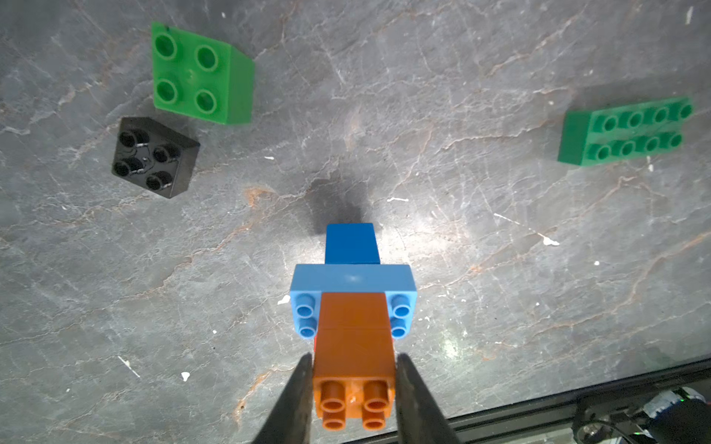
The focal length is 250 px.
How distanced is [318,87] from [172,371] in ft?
0.814

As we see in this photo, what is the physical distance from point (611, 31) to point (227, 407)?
40.2cm

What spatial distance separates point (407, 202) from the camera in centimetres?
18.1

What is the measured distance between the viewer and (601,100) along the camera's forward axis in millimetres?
168

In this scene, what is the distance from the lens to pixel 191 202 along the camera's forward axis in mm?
167

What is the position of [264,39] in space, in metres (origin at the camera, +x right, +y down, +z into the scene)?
(-0.049, -0.097, 0.139)

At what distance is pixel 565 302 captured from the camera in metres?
0.230

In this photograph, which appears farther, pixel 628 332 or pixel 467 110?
pixel 628 332

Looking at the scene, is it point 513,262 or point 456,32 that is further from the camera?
point 513,262

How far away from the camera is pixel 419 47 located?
14.7 cm

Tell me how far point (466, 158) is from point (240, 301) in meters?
0.197

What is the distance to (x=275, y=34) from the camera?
0.139 metres

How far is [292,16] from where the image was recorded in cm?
13.6

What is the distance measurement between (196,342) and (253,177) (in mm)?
144

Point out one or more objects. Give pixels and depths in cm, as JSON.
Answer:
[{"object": "black square", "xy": [154, 157], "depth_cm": 13.4}, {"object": "green square", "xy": [200, 73], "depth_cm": 10.9}, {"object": "orange brick", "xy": [354, 337], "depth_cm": 10.2}, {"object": "blue brick", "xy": [352, 244], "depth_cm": 15.0}]

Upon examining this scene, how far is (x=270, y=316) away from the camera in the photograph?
20.5 centimetres

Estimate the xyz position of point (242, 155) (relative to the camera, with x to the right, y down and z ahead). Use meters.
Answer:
(-0.071, -0.041, 0.159)

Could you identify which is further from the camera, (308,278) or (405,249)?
(405,249)
